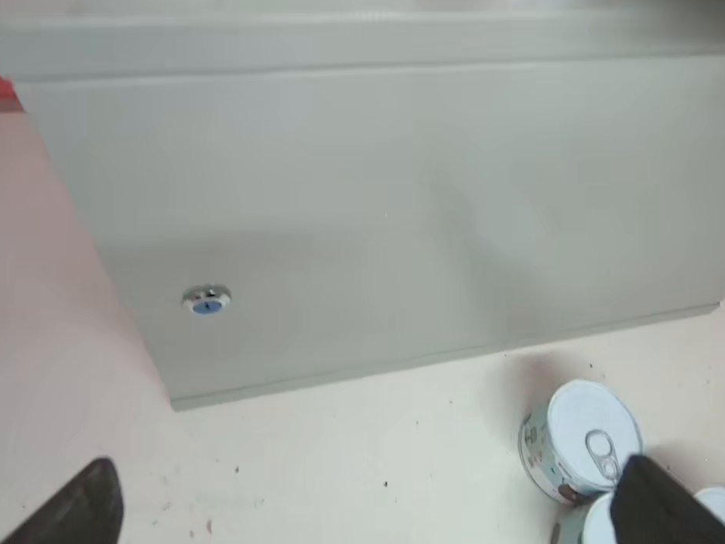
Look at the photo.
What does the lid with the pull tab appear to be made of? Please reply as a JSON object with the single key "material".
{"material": "metal"}
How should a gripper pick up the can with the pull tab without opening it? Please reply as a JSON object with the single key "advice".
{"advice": "Grasp the can firmly but gently around its sides and avoid catching or lifting the pull tab."}
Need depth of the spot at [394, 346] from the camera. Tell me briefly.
The range from the camera to the spot at [394, 346] is 43 centimeters.
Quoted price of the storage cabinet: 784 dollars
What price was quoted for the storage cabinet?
784 dollars
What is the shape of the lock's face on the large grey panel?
Round
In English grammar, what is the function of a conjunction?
A conjunction joins words, phrases or clauses together.
